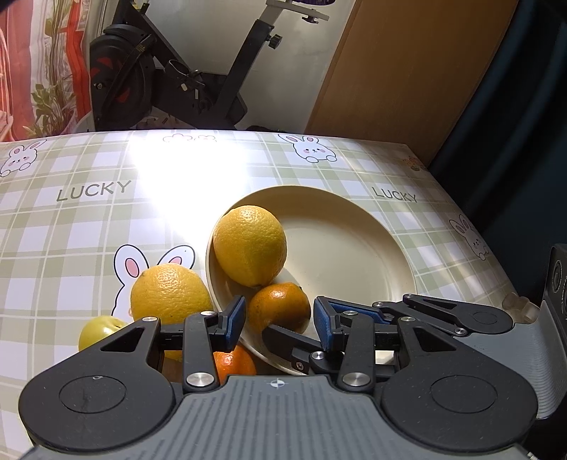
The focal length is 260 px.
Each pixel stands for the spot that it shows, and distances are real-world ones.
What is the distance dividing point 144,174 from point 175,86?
0.790 meters

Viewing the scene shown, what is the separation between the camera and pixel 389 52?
397 millimetres

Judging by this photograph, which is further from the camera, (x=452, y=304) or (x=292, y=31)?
(x=292, y=31)

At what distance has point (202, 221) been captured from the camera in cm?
25.1

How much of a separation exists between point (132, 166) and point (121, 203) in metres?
0.064

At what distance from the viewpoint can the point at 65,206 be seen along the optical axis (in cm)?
21.4

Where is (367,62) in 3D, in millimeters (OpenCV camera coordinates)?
(182, -358, 426)

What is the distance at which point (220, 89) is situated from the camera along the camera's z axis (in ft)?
2.748

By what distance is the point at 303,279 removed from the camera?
9.17 inches

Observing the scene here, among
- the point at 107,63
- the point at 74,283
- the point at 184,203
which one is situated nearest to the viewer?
the point at 74,283

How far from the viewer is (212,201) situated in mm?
271

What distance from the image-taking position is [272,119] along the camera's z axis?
1264 mm

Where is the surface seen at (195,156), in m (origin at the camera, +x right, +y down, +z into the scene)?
(-0.105, -0.105, 0.314)

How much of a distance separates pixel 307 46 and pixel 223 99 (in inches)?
20.41

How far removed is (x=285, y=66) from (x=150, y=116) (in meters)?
0.675

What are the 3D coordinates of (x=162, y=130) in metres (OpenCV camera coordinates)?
(-0.167, -0.157, 0.336)

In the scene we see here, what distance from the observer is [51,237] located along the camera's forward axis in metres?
0.188

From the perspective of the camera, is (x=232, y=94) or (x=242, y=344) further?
(x=232, y=94)

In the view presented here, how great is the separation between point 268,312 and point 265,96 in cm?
126.2

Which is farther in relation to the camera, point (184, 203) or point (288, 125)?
point (288, 125)

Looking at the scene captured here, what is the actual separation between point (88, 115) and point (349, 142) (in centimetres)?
103.4

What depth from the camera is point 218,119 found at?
36.05 inches

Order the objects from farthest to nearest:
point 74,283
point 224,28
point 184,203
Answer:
point 224,28
point 184,203
point 74,283
